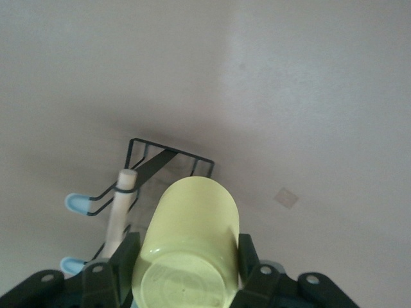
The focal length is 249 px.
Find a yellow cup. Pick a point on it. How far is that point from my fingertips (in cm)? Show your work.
Where the fingertips would meet: at (190, 245), depth ≈ 16.4 cm
Yellow cup: at (188, 244), depth ≈ 12.0 cm
Forward = object depth - fingertip depth = 12.0 - 16.4 = -4.4 cm
Right of the fingertips ≈ 0.2 cm
Down from the fingertips ≈ -1.6 cm
Straight-line distance = √(forward² + right² + down²) = √((-4.4)² + 0.2² + (-1.6)²) = 4.7 cm
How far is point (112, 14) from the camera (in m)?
0.347
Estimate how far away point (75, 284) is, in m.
0.109
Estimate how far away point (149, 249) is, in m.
0.126
